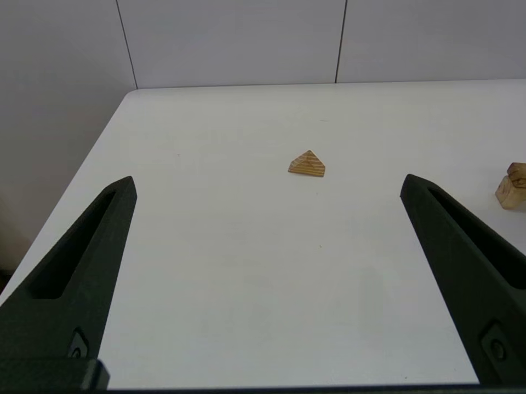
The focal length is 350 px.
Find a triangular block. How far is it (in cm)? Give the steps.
Pixel: (308, 164)
Endpoints: (293, 160), (324, 165)
Span in the image = sqrt((324 - 293)^2 + (165 - 160)^2) = 31 px
True span: about 4.3 cm
Distance from the camera = focal length * true span / span in the image = 350 * 4.3 / 31 = 48.5 cm
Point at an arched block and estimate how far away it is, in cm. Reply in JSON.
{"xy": [514, 196], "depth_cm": 40.3}
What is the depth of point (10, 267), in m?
1.235
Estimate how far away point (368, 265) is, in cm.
36.0
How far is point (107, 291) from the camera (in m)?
0.087
